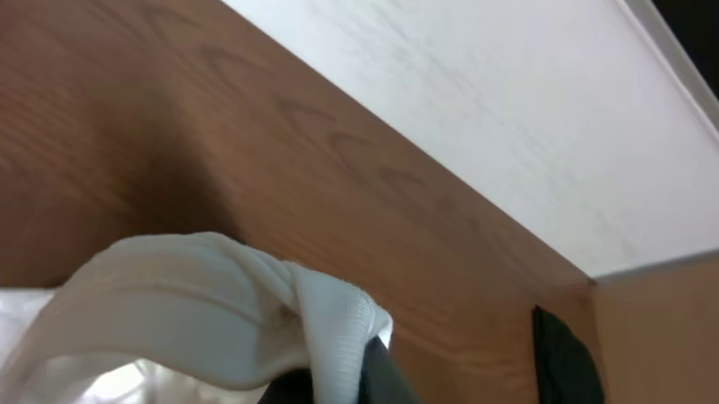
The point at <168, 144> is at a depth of 446 mm.
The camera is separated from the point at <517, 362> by 732 mm.
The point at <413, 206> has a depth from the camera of 696 mm.
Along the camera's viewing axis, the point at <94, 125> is 400 mm out.
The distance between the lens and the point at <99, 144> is 397 mm.
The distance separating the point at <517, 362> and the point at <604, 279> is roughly 448 mm.
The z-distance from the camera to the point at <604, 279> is 1035 mm.
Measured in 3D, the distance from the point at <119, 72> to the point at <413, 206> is 454 mm.
